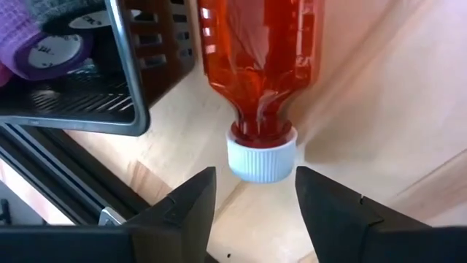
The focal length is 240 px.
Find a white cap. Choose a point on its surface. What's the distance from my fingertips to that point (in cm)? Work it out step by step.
Where the fingertips would meet: pixel (257, 175), depth: about 11.0 cm
White cap: pixel (260, 155), depth: about 9.4 cm
Forward = object depth - fingertip depth = 9.4 - 11.0 = -1.6 cm
Right of the fingertips: about 0.0 cm
Down from the fingertips: about -1.1 cm
Total distance = sqrt(forward^2 + right^2 + down^2) = sqrt((-1.6)^2 + 0.0^2 + (-1.1)^2) = 1.9 cm
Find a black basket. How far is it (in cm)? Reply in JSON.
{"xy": [109, 73], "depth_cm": 14.4}
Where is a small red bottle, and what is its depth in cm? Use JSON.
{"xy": [260, 59], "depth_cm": 8.1}
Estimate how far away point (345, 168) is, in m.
0.11
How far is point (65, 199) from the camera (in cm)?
21.7
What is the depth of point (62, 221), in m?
0.29
